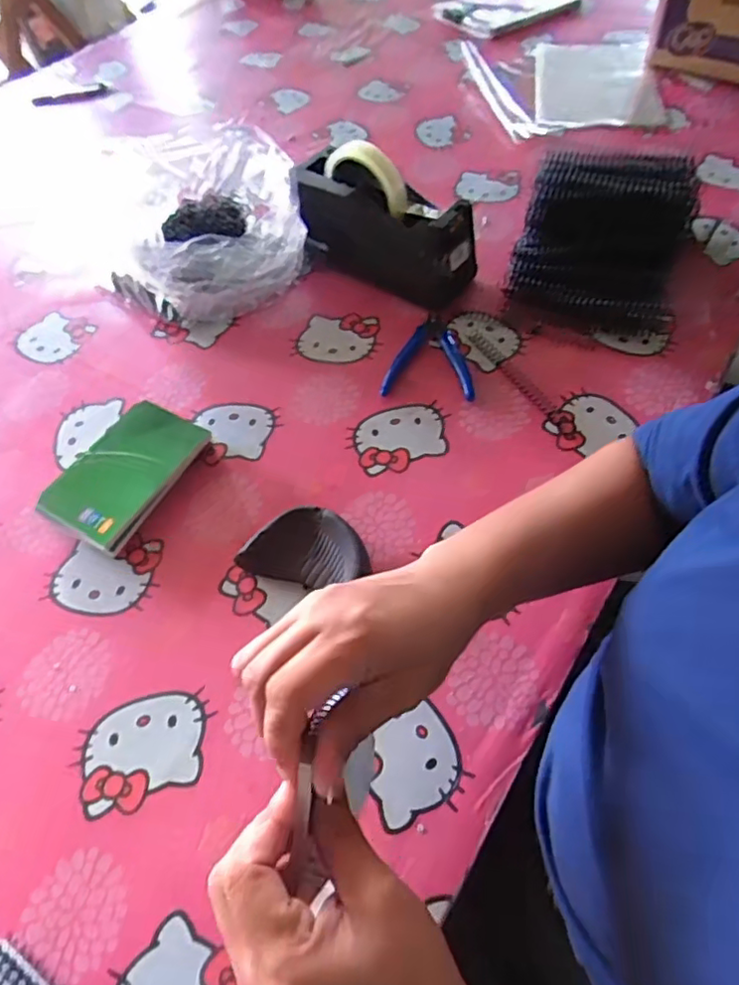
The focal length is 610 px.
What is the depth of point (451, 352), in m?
0.587
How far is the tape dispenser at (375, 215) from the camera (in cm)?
63.4
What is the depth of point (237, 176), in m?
0.583
